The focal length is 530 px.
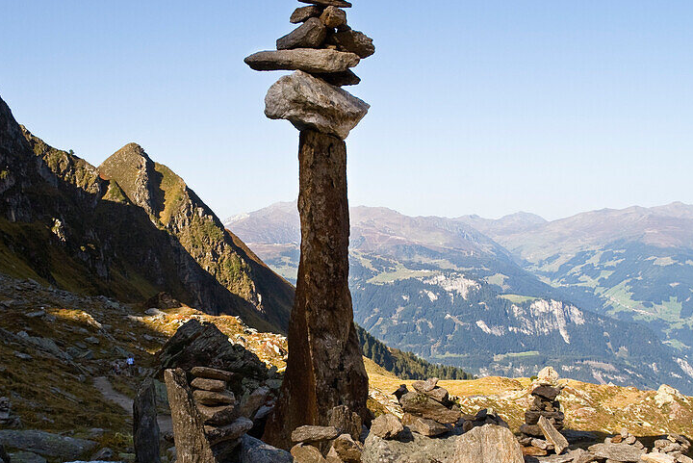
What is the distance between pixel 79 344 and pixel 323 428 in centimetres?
3752

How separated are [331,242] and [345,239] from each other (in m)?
0.70

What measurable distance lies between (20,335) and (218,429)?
3445cm

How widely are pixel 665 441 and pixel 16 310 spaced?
1915 inches

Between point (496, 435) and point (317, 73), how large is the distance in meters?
14.2

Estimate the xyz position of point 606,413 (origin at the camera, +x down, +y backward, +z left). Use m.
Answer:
(16.59, -49.08, -23.56)

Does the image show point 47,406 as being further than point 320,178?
Yes

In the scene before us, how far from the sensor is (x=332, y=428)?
14.0 meters

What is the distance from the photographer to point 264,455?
1279 cm

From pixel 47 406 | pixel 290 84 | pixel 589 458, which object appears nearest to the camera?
pixel 589 458

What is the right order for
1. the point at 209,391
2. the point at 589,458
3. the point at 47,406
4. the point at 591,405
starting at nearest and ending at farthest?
1. the point at 209,391
2. the point at 589,458
3. the point at 47,406
4. the point at 591,405

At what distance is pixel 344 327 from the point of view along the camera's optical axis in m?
20.2

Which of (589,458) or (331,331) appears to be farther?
(331,331)

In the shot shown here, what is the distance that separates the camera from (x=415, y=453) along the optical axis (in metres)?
12.8

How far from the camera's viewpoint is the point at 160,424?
28.0m

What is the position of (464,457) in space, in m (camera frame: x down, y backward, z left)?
(4.69, -10.97, -2.41)

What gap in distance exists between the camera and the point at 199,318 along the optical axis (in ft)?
206

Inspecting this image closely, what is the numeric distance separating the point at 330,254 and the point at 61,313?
41.0 meters

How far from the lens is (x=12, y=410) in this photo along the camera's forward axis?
78.7 ft

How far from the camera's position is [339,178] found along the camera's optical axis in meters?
20.3

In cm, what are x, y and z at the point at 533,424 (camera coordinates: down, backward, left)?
(642, -1780, -619)

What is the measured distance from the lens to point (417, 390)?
57.1 ft
